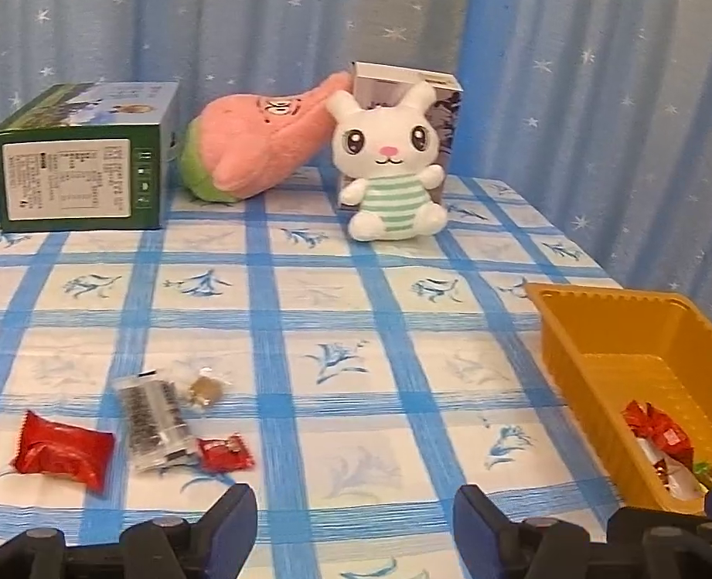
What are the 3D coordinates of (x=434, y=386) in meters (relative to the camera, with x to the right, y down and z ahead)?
(0.067, 0.082, 0.485)

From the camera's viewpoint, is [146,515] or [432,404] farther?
[432,404]

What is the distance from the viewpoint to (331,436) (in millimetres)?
418

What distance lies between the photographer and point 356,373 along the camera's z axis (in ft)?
1.588

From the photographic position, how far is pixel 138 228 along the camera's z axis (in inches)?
25.24

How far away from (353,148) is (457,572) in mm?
480

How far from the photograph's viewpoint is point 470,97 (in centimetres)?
94.3

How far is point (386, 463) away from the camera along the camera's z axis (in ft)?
1.320

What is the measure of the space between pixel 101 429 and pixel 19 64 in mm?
854

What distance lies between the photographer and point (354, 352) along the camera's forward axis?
19.93 inches

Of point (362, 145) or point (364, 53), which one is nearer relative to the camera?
point (362, 145)

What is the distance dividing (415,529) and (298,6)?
837 millimetres

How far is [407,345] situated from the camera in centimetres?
52.9

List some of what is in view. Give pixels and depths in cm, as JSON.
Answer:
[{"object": "small red candy", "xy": [224, 453], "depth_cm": 36.8}, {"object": "small carton", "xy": [441, 99], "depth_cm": 69.4}, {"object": "red packet", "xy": [60, 447], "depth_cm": 32.6}, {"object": "checked tablecloth", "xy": [295, 362], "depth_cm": 48.3}, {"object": "pink plush", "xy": [248, 154], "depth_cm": 68.0}, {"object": "small brown sweet", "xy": [206, 389], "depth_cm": 42.6}]

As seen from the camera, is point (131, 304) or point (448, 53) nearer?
point (131, 304)

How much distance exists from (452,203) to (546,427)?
46.1cm

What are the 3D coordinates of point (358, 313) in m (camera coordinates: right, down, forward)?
(0.002, 0.023, 0.557)

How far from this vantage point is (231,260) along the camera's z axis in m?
0.611
